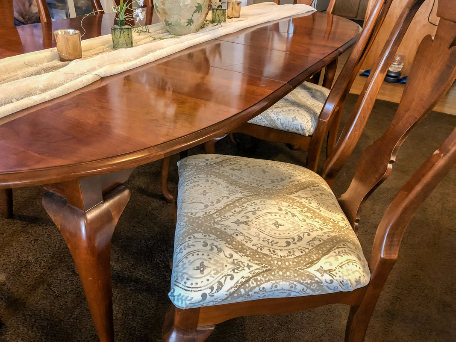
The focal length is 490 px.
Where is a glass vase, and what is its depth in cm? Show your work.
Position in the image: (122, 35)
Endpoints: (118, 19), (124, 48)
Apparent size = sqrt((124 - 118)^2 + (48 - 19)^2) = 30 px
Physical size ≈ 8.0 cm
Distance from the camera = focal length * physical size / apparent size = 490 * 8.0 / 30 = 130.7 cm
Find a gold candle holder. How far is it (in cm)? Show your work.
Position in the image: (68, 44)
Endpoints: (63, 29), (73, 60)
Apparent size = sqrt((73 - 63)^2 + (60 - 29)^2) = 33 px
Physical size ≈ 7.8 cm
Distance from the camera = focal length * physical size / apparent size = 490 * 7.8 / 33 = 115.8 cm
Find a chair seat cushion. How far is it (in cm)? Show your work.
Position in the image: (258, 234)
Endpoints: (177, 220), (361, 250)
Apparent size = sqrt((361 - 177)^2 + (250 - 220)^2) = 186 px
Physical size ≈ 39.9 cm
Distance from the camera = focal length * physical size / apparent size = 490 * 39.9 / 186 = 105.1 cm
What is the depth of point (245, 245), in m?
1.031
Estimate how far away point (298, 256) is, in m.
1.025
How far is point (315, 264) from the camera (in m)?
1.018
